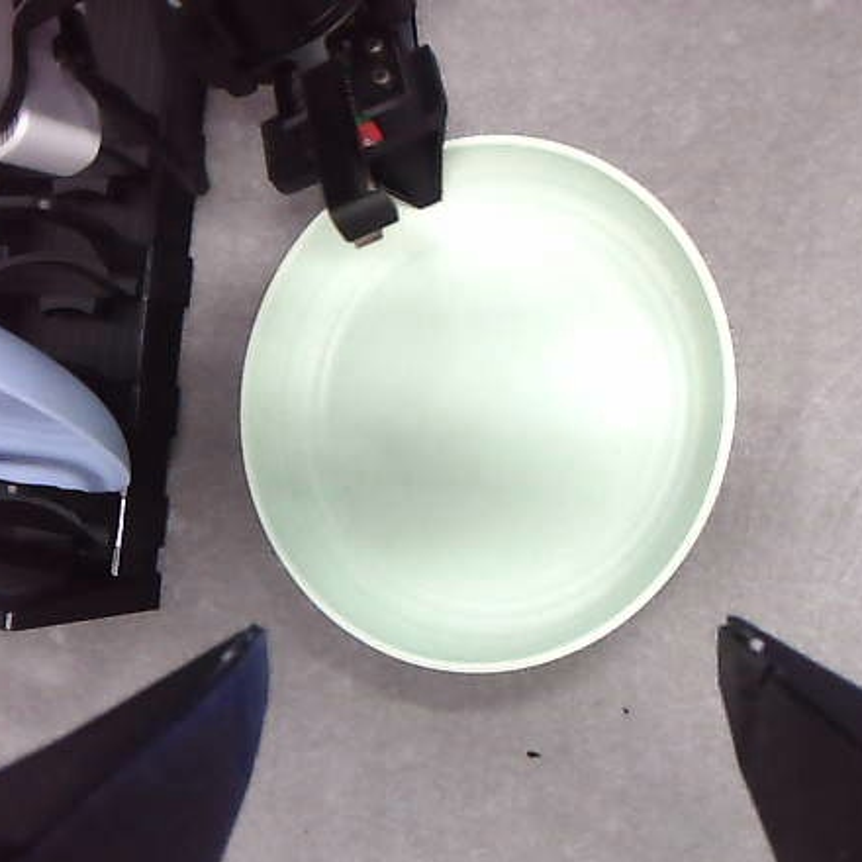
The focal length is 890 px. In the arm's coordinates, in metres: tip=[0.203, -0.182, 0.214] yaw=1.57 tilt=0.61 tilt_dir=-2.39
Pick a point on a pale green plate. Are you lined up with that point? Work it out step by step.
Pale green plate: at (490, 392)
Going straight down, the gripper lands at: (745, 581)
Offset right in the image ≈ -0.095 m
Offset up in the image ≈ 0.074 m
Image right, in the arm's axes = (cos(yaw), sin(yaw)) = (cos(1.57), sin(1.57)) = (0.001, 1.000)
Image up, in the arm's axes = (-sin(yaw), cos(yaw)) = (-1.000, 0.001)
Move = offset right × image right + offset up × image up = -0.095 × (0.001, 1.000) + 0.074 × (-1.000, 0.001) = (-0.074, -0.095) m
Target = tip + move = (0.203, -0.182) + (-0.074, -0.095) = (0.129, -0.277) m
Distance to move = √((-0.074)² + (-0.095)²) = 0.120 m
Lined up (within 0.02 m)? 0.120 ≥ 0.02, so no
